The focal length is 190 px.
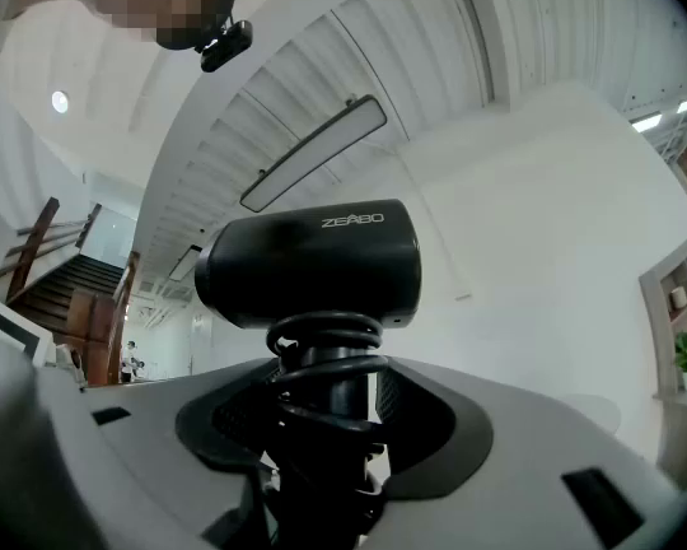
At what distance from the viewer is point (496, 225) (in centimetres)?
87.4

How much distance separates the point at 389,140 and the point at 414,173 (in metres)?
0.364

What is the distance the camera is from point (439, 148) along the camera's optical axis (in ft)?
3.792

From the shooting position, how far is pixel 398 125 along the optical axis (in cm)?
117.5

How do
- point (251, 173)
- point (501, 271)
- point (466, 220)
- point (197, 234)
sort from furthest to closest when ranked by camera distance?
point (197, 234), point (251, 173), point (466, 220), point (501, 271)

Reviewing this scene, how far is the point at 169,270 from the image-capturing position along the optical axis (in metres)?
2.590

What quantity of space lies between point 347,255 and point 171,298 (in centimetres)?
476.4

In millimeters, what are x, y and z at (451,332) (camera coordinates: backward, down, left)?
(-897, 297, -546)

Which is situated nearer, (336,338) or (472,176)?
(336,338)

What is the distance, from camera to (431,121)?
3.756ft

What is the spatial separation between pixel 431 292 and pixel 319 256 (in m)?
1.042

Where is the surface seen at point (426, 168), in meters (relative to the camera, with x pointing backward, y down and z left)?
(-1.184, -0.737, -0.593)

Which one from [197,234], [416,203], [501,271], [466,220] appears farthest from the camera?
[197,234]

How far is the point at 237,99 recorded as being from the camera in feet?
2.751

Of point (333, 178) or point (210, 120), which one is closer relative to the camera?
point (210, 120)

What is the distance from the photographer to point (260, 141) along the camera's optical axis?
116.2 centimetres

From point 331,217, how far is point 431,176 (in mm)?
1368

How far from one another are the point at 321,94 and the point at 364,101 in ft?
1.266

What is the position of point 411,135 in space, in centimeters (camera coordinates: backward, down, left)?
(-126.0, -108.6, -55.0)

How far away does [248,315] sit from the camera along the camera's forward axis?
0.099m

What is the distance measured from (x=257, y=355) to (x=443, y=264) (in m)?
1.747

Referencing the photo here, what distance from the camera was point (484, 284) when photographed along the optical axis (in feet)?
2.829

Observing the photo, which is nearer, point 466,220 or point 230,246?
point 230,246
